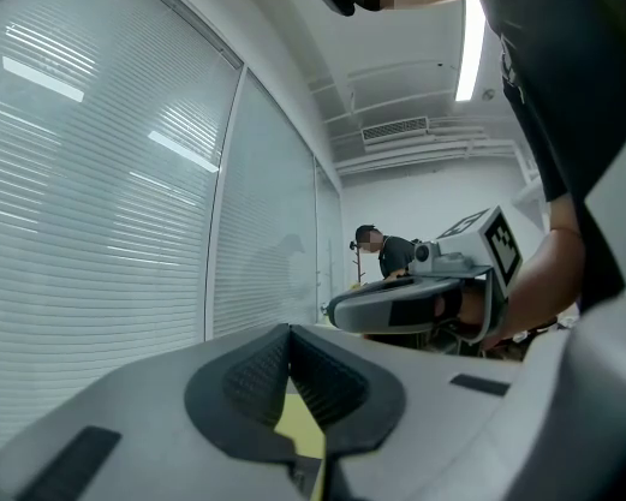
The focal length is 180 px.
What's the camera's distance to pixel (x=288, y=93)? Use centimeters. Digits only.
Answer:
140.0
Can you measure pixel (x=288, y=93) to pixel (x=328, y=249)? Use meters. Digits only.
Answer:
1.720
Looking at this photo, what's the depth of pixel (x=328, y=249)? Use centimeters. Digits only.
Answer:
209.3
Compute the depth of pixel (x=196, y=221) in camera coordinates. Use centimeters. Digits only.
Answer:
57.6
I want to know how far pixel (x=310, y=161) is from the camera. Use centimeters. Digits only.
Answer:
175.6
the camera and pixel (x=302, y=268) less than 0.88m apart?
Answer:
no
